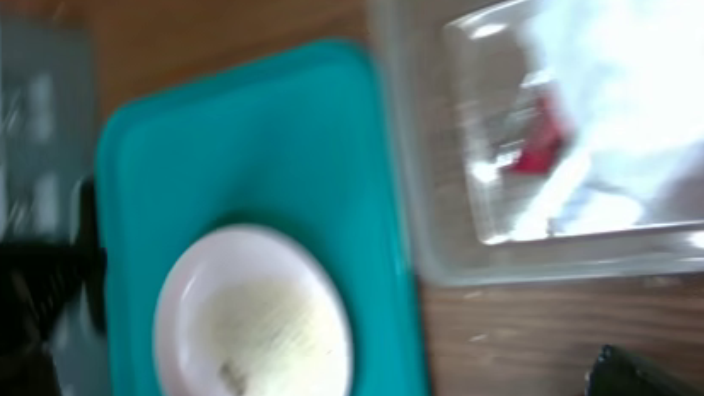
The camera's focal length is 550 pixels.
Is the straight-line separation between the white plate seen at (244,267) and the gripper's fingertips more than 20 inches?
No.
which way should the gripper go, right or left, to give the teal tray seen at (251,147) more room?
Right.
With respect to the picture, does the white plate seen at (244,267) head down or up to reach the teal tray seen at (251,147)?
Up.
